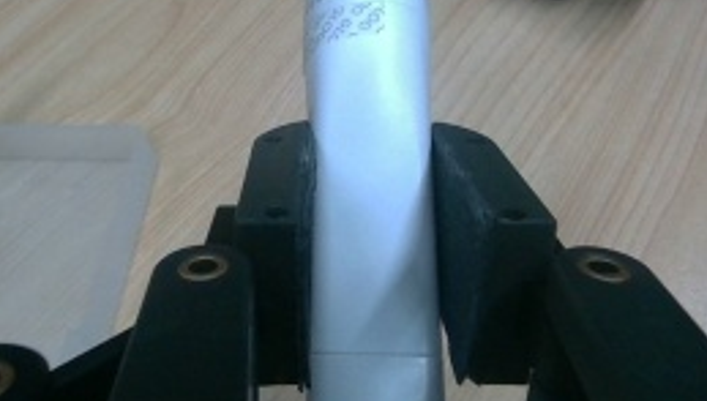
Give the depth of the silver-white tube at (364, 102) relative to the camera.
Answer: 9.9 cm
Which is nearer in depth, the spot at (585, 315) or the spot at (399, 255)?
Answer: the spot at (585, 315)
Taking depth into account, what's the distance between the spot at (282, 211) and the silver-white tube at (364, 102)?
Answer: 2.8 cm
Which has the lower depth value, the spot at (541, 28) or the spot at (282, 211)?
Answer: the spot at (282, 211)
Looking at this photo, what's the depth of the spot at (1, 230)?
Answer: 20.8 cm
